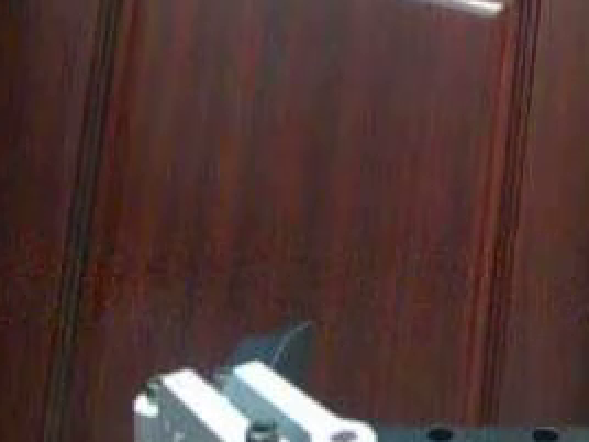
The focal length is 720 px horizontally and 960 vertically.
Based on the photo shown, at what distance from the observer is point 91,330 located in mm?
775

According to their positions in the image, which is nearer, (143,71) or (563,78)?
(563,78)

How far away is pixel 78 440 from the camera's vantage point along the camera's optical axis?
2.556 ft

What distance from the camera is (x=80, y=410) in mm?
778

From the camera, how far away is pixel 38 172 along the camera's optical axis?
2.547ft

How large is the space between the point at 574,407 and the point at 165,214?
0.44 metres

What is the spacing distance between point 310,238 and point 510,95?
9.20 inches

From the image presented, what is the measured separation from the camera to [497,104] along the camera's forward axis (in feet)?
2.36

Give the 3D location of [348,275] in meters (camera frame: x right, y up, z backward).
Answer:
(0.058, -0.041, -0.743)

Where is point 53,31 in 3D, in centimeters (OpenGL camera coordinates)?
(-23.6, 14.5, -77.2)

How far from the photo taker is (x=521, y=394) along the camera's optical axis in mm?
720

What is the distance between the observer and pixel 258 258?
0.75 m

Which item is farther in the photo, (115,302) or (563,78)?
(115,302)

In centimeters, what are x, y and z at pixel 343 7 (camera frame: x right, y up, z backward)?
(5.2, 16.6, -73.8)

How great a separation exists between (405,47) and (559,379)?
0.30 m

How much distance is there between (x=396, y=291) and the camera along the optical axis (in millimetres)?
736

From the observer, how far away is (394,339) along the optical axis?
738 millimetres

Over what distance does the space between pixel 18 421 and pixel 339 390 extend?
12.22 inches

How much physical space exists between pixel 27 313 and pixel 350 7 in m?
0.39

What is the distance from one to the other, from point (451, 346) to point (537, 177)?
0.16 m
